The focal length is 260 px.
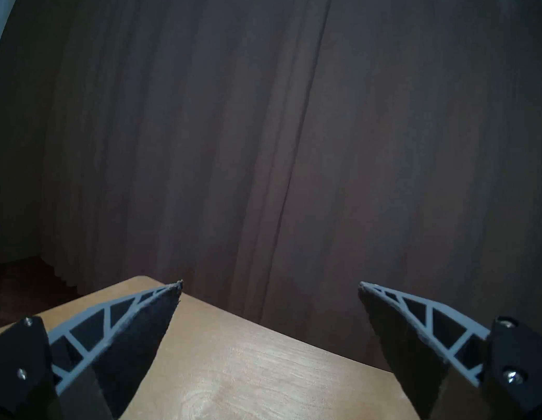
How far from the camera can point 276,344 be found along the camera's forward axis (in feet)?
1.234

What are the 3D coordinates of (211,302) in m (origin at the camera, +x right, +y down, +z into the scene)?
(-0.261, 0.403, 1.077)

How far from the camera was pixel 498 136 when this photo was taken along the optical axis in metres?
0.672

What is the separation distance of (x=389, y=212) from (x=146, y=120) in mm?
1077

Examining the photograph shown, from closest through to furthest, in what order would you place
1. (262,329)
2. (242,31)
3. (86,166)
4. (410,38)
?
(262,329), (410,38), (242,31), (86,166)

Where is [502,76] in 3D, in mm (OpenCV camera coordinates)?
(739, -432, 650)

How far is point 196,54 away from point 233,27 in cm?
18.9

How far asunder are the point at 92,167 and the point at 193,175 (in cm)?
64.0

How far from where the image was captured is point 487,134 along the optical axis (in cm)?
68.2

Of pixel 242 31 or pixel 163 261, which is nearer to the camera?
pixel 242 31

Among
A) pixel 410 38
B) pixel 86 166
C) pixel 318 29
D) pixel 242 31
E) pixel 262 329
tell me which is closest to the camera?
pixel 262 329

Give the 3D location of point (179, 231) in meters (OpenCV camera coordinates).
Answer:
(-0.403, 0.093, 1.098)

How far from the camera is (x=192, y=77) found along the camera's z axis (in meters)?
1.023

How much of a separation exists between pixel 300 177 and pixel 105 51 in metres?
1.228

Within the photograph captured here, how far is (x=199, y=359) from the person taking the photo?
1.027 feet

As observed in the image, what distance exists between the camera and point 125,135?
115.4 centimetres

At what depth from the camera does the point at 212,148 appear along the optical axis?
102.1cm

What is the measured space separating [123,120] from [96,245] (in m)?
0.677

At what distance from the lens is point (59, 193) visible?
1375mm

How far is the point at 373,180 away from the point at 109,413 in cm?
85.9

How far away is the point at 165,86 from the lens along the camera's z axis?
3.500ft

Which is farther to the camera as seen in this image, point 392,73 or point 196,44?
point 196,44

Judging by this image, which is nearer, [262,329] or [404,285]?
[262,329]
